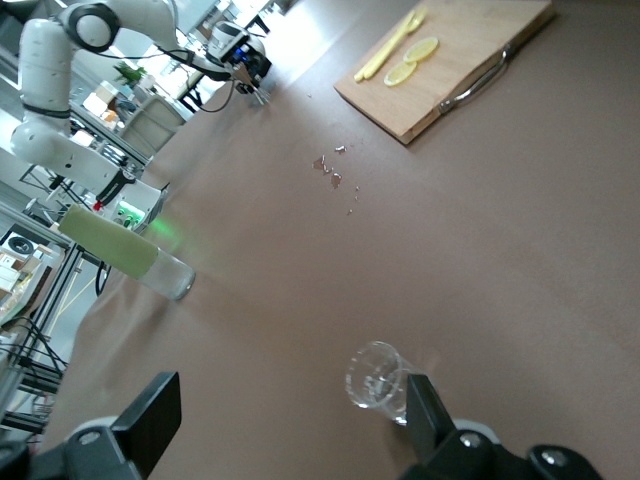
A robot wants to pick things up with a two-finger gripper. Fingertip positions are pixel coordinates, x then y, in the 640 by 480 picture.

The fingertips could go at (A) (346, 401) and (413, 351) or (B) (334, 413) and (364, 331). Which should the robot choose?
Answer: A

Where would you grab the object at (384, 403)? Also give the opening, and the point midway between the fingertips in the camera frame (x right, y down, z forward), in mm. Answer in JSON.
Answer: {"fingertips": [[346, 367], [420, 392]], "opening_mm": 83, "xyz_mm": [51, 121, 341]}

